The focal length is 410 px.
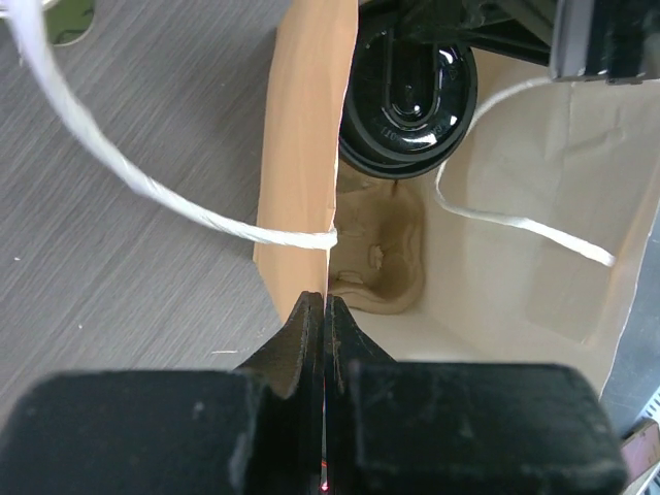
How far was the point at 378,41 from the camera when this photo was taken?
0.611 feet

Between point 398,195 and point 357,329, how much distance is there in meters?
0.258

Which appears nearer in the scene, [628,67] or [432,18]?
[628,67]

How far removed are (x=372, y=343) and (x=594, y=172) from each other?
0.515 ft

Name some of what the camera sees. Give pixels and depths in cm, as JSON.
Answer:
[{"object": "moulded pulp carrier", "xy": [384, 259], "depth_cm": 35.2}]

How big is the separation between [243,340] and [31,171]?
22.5 cm

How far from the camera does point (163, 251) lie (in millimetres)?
354

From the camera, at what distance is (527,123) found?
0.214 metres

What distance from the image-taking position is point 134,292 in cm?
35.2

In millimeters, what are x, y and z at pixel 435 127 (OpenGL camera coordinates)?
(53, 62, -203)

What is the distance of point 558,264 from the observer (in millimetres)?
205

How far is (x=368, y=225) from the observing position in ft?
1.174

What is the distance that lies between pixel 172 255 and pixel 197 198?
0.179 feet

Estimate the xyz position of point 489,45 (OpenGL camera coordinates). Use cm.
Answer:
(6.3, 8.1, -15.9)

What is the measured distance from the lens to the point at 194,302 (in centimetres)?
37.0

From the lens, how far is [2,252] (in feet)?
1.038

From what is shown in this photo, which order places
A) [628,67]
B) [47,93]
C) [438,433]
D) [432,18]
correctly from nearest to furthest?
[438,433]
[628,67]
[432,18]
[47,93]

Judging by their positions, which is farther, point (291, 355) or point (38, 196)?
point (38, 196)
